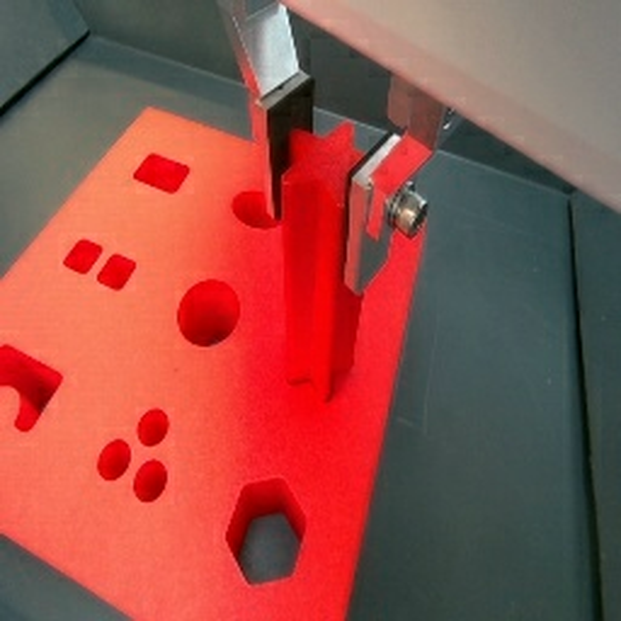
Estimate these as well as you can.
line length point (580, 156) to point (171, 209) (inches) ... 9.1
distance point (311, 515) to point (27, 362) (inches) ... 6.4
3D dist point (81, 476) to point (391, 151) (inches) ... 6.7
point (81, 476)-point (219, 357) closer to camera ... point (81, 476)
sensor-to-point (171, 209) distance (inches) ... 9.8
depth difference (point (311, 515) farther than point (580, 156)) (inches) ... 4.2
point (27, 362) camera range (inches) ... 8.0
